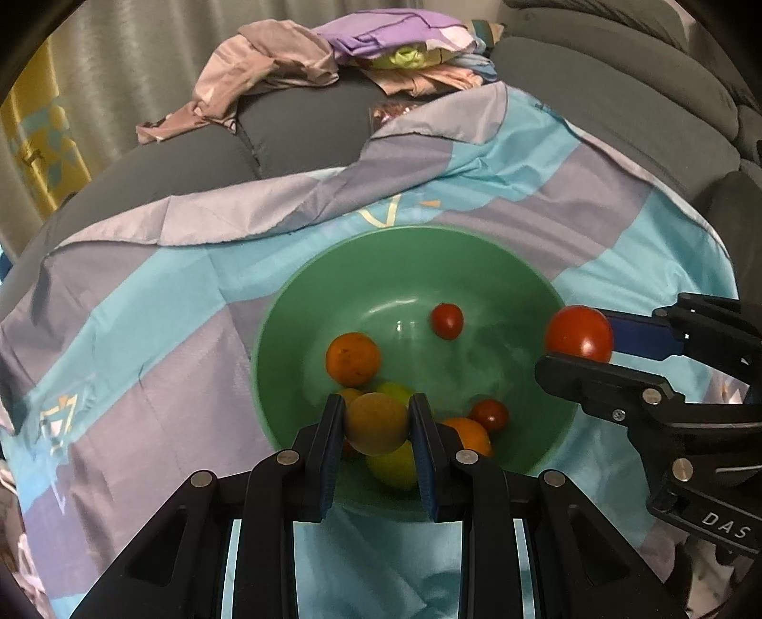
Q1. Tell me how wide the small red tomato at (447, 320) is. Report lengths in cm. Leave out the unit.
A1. 2.9

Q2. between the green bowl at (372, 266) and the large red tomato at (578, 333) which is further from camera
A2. green bowl

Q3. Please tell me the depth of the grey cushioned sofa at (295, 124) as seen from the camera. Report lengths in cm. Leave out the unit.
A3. 39.2

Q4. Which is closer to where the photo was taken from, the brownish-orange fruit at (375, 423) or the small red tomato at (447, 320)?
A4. brownish-orange fruit

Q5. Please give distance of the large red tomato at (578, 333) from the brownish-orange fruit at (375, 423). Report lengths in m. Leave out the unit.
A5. 0.082

